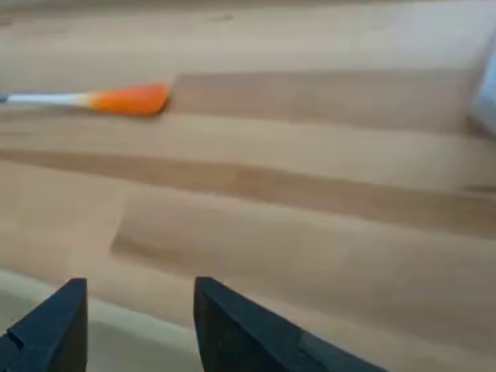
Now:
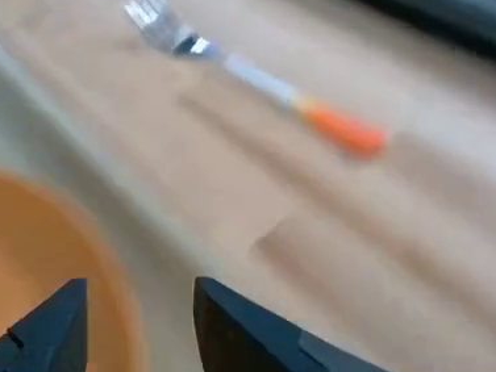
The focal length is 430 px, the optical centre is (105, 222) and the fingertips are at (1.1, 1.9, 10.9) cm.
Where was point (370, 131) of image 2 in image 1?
[154, 88]
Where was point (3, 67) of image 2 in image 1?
out of view
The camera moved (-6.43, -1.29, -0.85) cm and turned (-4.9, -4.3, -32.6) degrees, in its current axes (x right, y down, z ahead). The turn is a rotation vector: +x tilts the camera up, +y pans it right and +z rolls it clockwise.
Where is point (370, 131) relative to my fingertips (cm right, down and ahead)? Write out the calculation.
Match in image 1: (154, 88)
Lens distortion: small
Without the rotation = (154, 88) rotated by (4.9, 4.3, 32.6) degrees = (265, 105)
Shift in x = 265 - 370 = -105 px
Pixels from centre = 265 - 105 = 160 px
Depth = (focal length · move right - pixels from centre · move ahead) / shift = (430 · (-6.43) - 160 · (-0.85)) / (-105) = (-2764.9 - (-136)) / (-105) = -2628.9 / (-105) = 25.0 cm
Right of the camera ≈ 15.6 cm
Down from the camera ≈ -5.3 cm
From the fingertips = (right, down, depth) - fingertips = (15.6, -5.3, 25.0) - (1.1, 1.9, 10.9) = (14.5, -7.2, 14.1) cm
Would the fingertips close on that exact spot? no
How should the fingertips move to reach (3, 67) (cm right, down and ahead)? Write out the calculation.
Match in image 1: out of view, so can't triangulate
Estimated depth ≈ 31.7 cm
Right of the camera = (x - centre x) · depth / focal length = (3 - 105) · 31.7 / 430 = -7.5 cm
Down from the camera = (y - centre y) · depth / focal length = (67 - 222) · 31.7 / 430 = -11.4 cm
From the fingertips = (right, down, depth) - fingertips = (-7.5, -11.4, 31.7) - (1.1, 1.9, 10.9) = (-8.6, -13.3, 20.8) cm
Would the fingertips close on that exact spot? no
